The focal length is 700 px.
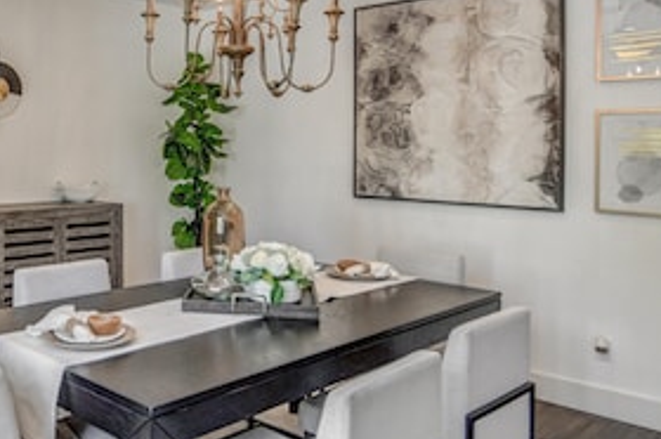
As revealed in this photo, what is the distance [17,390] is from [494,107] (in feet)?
10.6

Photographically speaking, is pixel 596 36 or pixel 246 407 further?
pixel 596 36

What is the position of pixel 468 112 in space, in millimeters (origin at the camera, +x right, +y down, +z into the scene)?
(788, -665, 4453)

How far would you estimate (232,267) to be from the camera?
8.69 feet

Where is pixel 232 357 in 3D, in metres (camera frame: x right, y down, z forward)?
(-0.30, 0.40, 2.10)

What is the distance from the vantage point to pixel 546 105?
421cm

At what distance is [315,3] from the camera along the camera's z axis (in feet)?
16.7

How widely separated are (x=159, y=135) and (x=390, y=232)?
6.46 feet

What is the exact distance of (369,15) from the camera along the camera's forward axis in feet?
15.6

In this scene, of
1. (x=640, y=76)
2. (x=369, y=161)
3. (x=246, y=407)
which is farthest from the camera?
(x=369, y=161)

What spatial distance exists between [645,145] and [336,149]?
1846 mm

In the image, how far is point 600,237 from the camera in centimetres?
421

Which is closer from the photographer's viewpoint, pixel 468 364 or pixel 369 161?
pixel 468 364

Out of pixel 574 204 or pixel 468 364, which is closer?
pixel 468 364

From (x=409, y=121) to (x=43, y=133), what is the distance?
2.50m

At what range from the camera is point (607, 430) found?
4090 mm

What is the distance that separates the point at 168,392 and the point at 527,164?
3046 mm

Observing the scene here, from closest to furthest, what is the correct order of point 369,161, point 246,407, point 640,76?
point 246,407 < point 640,76 < point 369,161

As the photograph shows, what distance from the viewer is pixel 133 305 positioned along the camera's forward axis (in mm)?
2653

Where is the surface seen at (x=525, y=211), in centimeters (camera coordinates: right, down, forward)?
(106, -7, 441)

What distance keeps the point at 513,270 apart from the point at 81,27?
130 inches

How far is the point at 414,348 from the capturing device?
2724 mm

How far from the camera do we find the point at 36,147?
15.0ft
